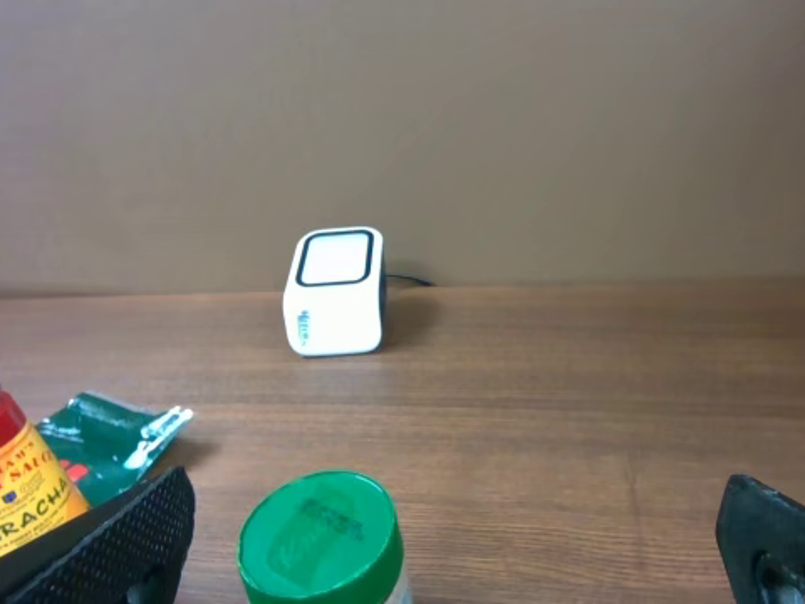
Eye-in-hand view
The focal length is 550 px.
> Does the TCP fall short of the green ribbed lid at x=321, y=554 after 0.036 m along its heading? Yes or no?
yes
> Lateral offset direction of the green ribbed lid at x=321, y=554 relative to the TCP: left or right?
Left, no doubt.
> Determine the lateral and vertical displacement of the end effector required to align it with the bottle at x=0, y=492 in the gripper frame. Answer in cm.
The in-plane displacement from the gripper axis to the bottle at x=0, y=492 amounts to 19.2 cm to the left and 9.7 cm down.
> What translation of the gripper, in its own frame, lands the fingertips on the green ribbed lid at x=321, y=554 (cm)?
Go 5.3 cm to the left, 10.6 cm down and 7.8 cm forward.
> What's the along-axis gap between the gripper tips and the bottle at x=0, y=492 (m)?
About 0.099 m along the axis.
